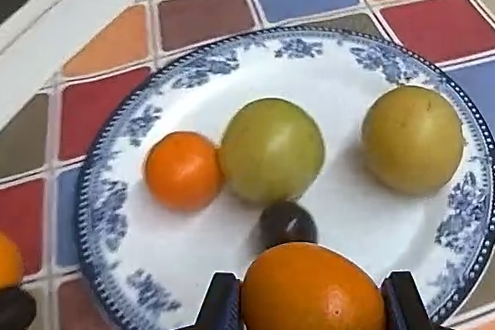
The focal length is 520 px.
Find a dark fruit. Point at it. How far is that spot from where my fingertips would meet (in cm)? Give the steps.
Where the fingertips would meet: at (316, 291), depth ≈ 12.9 cm
Dark fruit: at (283, 224), depth ≈ 22.1 cm
Ahead = object depth - fingertip depth = 22.1 - 12.9 = 9.2 cm
Right of the fingertips ≈ -1.4 cm
Down from the fingertips ≈ -0.4 cm
Total distance = sqrt(ahead^2 + right^2 + down^2) = sqrt(9.2^2 + (-1.4)^2 + (-0.4)^2) = 9.3 cm
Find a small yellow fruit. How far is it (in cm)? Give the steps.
Pixel: (412, 126)
Opposite edges: (412, 85), (412, 195)
Apparent size = 195 - 85 = 110 px
Physical size ≈ 5.0 cm
Depth = focal length * physical size / apparent size = 520 * 5.0 / 110 = 23.6 cm
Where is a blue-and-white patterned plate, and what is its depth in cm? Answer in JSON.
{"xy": [147, 258], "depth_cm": 23.5}
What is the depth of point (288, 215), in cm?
22.3
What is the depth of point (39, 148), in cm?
29.7
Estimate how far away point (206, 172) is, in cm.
23.9
